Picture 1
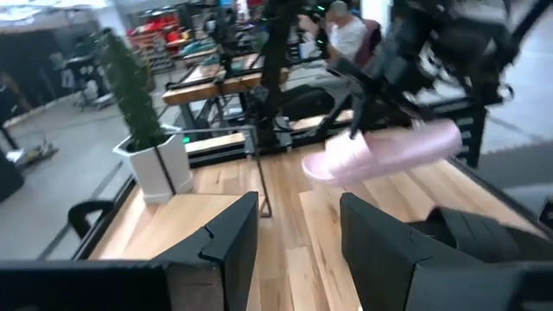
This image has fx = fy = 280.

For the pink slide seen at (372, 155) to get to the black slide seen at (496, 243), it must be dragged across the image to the right.
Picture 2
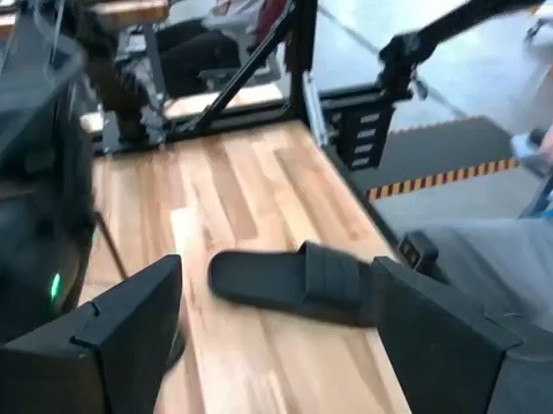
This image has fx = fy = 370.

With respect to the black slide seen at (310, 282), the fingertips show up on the left side of the frame.
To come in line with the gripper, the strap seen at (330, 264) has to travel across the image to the left.
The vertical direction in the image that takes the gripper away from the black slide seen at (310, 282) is up.
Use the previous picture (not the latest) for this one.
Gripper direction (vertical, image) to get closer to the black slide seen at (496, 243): down.
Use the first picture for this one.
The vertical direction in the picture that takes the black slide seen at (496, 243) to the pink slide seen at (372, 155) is up.
